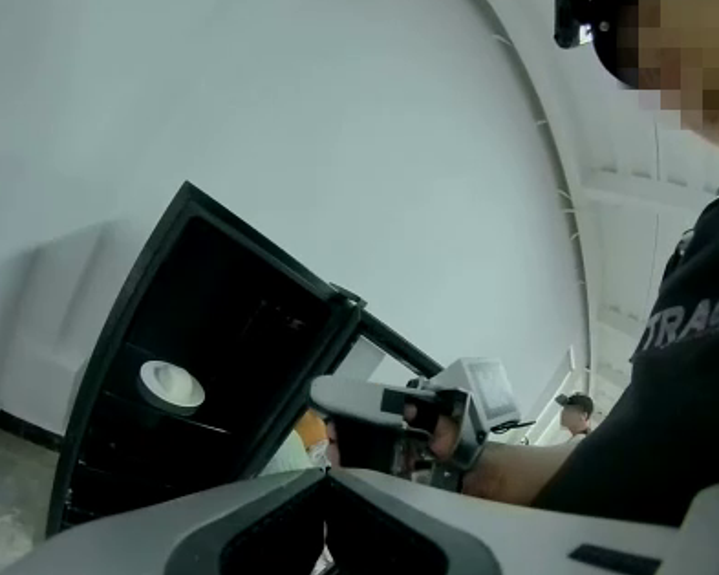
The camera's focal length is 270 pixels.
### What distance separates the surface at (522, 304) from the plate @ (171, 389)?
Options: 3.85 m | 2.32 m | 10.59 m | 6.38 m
2.32 m

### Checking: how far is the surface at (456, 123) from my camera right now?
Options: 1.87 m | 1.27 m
1.27 m

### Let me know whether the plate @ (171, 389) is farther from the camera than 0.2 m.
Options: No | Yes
Yes

